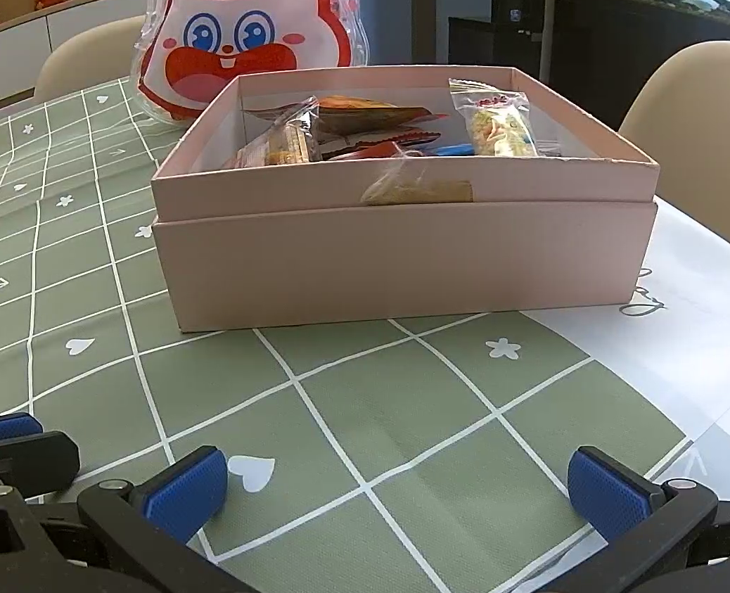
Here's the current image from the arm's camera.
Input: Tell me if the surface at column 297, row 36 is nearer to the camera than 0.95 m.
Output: yes
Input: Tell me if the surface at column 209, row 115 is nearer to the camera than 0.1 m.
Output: no
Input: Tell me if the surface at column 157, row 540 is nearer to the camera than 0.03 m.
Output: no
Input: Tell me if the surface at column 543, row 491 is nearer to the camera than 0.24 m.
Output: yes
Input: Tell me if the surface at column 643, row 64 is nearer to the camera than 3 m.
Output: yes
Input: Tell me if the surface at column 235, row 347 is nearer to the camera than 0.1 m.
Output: no
